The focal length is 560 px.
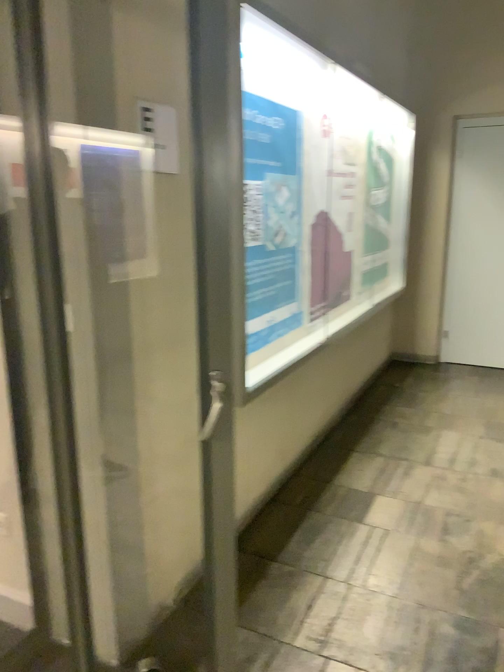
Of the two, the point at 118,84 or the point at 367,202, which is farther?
the point at 367,202

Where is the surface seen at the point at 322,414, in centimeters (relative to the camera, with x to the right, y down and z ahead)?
(45, 54, 349)

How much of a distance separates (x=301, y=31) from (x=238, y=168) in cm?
171

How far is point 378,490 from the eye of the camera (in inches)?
117

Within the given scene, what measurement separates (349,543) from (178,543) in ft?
2.79

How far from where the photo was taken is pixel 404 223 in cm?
478

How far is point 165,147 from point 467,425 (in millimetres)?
3234

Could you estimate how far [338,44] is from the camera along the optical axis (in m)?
3.16

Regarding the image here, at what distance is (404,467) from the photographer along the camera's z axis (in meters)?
3.25

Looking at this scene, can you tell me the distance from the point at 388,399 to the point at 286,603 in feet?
8.03

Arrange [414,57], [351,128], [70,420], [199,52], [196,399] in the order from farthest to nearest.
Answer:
[414,57] → [351,128] → [196,399] → [70,420] → [199,52]

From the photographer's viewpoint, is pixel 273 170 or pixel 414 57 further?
pixel 414 57

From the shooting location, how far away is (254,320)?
2400 millimetres

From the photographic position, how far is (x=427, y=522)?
2.69 meters

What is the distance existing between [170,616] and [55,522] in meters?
0.46

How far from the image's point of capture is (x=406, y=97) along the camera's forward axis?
4.72 m

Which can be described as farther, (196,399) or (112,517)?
(112,517)

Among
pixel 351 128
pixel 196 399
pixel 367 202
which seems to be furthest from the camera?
pixel 367 202

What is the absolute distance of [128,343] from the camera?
65.6 inches

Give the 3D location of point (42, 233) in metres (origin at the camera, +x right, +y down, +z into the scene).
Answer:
(-0.47, -0.21, 1.26)

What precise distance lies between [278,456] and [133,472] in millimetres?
1255

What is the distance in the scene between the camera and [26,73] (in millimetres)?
1198

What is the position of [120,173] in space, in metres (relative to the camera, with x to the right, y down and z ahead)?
(-0.31, -0.37, 1.34)
